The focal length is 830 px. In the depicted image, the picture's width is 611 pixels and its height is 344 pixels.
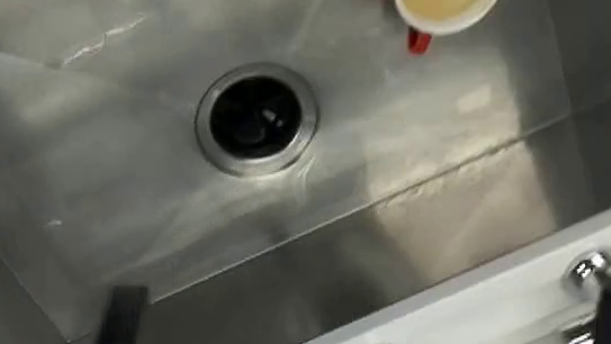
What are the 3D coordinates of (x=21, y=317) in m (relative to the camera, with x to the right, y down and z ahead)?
(-0.269, 0.138, 0.754)

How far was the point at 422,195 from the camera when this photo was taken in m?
0.849

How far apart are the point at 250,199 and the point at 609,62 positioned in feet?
1.104

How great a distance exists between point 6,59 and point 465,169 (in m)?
0.455

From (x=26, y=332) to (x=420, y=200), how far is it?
405 millimetres

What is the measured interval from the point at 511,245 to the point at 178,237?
12.42 inches

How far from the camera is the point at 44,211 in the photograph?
0.765m

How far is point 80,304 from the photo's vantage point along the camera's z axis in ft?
2.717

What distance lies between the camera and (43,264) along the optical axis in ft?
2.601

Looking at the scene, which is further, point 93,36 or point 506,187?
point 506,187

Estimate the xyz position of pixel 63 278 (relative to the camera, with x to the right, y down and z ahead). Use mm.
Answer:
(-244, 107, 808)

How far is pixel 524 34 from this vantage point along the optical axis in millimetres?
790

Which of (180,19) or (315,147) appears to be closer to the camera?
(180,19)

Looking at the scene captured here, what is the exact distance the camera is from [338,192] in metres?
0.832

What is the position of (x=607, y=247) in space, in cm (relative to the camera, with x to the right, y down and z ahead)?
(25.3, 6.6, 73.1)

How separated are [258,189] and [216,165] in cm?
5.1

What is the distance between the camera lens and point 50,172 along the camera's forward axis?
29.40 inches

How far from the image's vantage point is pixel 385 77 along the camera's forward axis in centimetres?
78.1

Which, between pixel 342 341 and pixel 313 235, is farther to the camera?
pixel 313 235

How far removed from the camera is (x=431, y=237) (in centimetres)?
80.9

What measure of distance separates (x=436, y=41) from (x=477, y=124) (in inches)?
4.05
